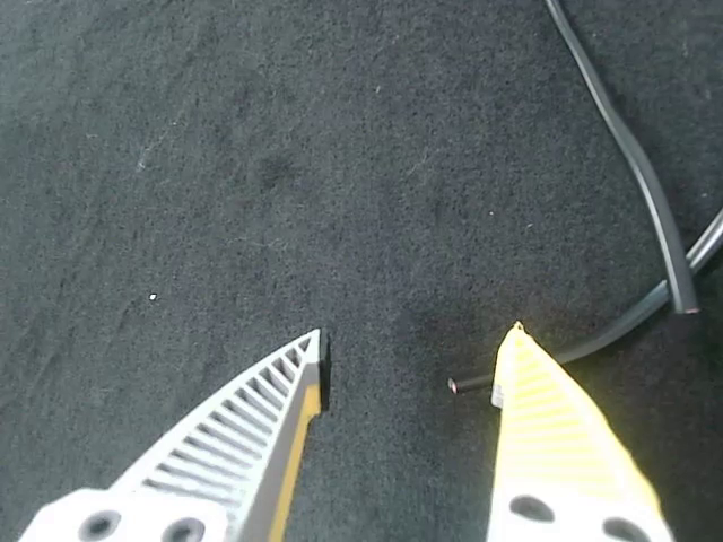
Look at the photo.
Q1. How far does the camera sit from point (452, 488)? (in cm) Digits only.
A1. 13.6

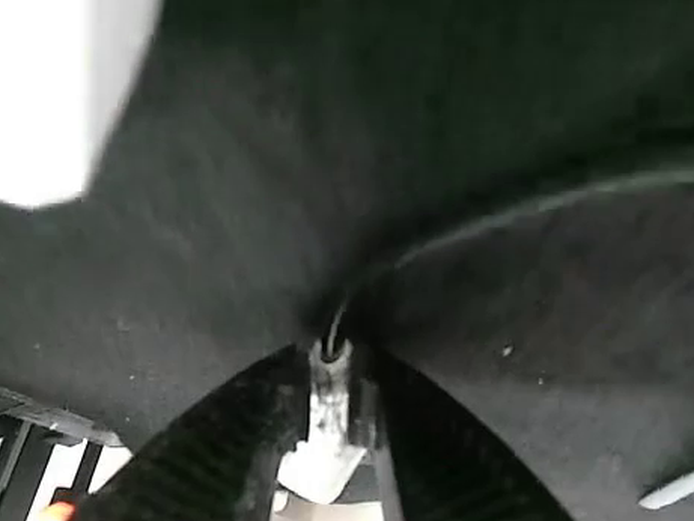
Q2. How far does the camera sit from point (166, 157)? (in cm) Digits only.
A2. 8.2

